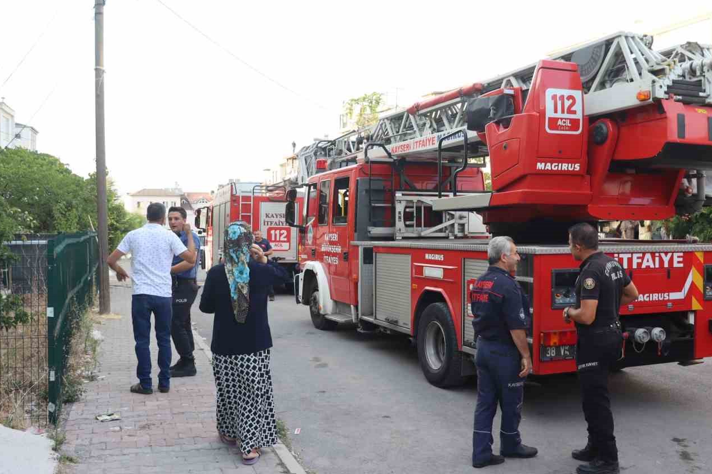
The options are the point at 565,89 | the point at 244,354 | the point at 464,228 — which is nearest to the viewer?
the point at 244,354

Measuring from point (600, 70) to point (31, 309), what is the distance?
23.7 ft

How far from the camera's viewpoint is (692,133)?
6134mm

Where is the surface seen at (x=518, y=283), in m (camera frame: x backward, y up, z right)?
(-6.11, -0.40, 1.39)

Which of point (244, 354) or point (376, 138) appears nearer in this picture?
point (244, 354)

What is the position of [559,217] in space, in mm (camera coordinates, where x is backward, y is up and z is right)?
(-7214, 198, 2073)

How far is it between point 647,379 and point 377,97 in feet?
110

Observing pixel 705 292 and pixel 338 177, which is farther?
pixel 338 177

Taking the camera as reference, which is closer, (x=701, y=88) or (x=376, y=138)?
(x=701, y=88)

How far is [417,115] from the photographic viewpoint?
976cm

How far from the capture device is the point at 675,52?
6.41m

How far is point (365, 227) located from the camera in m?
10.3

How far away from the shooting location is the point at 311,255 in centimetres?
1214

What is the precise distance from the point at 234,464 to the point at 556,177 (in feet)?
12.6

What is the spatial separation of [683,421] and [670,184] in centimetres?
229

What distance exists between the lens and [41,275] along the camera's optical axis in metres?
11.8

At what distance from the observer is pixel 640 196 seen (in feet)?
22.9

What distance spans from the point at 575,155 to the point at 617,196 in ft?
2.02

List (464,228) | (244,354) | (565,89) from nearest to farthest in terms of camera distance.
(244,354) < (565,89) < (464,228)

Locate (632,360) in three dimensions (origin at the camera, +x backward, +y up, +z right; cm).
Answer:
(-659, -115, 257)

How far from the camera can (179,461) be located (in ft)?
17.4

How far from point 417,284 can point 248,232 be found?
3.23 m

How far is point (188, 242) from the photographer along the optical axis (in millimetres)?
7842
